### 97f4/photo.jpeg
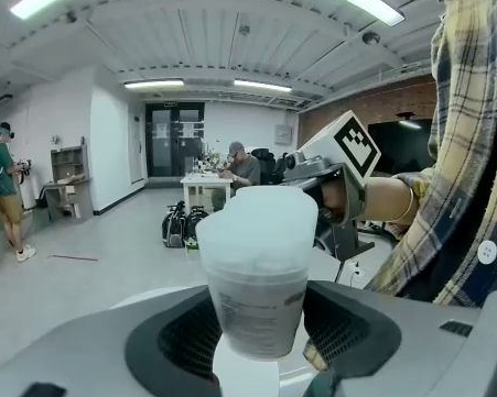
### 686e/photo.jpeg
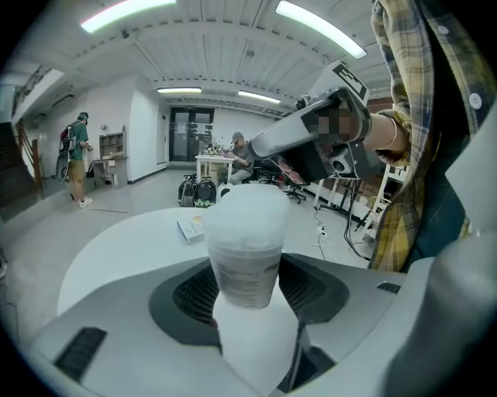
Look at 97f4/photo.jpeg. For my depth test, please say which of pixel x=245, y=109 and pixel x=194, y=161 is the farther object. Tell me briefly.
The more distant is pixel x=245, y=109.
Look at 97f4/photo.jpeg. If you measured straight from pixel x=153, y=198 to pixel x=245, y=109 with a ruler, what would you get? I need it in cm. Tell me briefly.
They're about 345 centimeters apart.
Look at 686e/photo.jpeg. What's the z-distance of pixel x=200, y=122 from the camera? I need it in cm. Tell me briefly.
The camera is 405 centimeters from pixel x=200, y=122.
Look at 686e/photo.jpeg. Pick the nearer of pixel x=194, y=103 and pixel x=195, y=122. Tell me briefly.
I'd say pixel x=194, y=103.
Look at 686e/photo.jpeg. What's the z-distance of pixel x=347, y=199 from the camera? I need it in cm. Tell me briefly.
Roughly 216 centimeters from the viewpoint.
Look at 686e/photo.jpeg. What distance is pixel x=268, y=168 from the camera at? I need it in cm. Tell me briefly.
It's about 361 centimeters away.
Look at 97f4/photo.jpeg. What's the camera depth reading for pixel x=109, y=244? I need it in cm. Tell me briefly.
Close to 174 centimeters.
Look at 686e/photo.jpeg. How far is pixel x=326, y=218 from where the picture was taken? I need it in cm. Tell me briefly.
Roughly 195 centimeters from the viewpoint.
